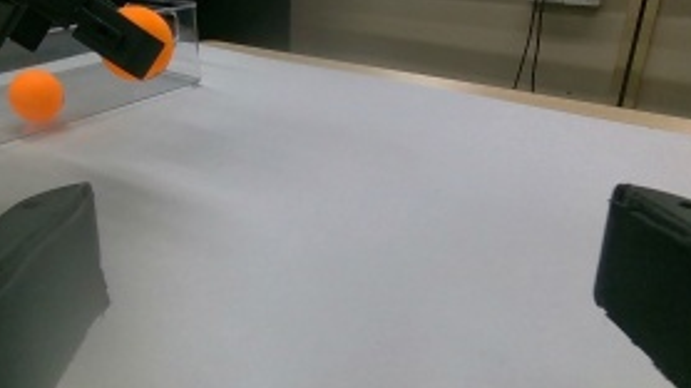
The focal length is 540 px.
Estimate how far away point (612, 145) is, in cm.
36.9
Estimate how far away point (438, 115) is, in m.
0.43
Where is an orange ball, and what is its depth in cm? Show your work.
Location: (36, 88)
Endpoints: (8, 95), (63, 95)
Size in the image = 63 - 8 = 55 px
Physical size ≈ 3.8 cm
Distance from the camera = focal length × physical size / size in the image = 540 × 3.8 / 55 = 37.3 cm
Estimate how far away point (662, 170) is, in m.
0.33
